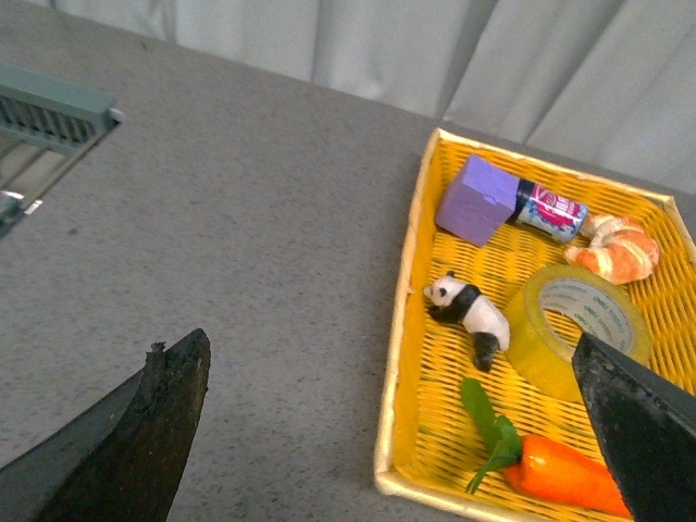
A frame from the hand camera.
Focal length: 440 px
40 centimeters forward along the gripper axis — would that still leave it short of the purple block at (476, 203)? no
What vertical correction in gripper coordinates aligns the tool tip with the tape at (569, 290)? 15.4 centimeters down
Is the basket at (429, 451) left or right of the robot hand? right
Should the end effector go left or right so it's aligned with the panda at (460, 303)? right
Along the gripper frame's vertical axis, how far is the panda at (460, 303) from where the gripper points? 14.4 centimeters down
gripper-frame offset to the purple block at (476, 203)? 11.8 centimeters to the right, 9.3 centimeters down, 32.3 centimeters forward
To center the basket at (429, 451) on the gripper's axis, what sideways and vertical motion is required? 5.0 centimeters to the right, 20.8 centimeters down
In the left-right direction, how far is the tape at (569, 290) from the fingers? 19.8 centimeters to the right
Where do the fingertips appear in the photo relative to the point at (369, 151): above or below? below
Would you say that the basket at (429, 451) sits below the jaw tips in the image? yes
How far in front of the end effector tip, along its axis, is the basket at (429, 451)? 12.7 centimeters
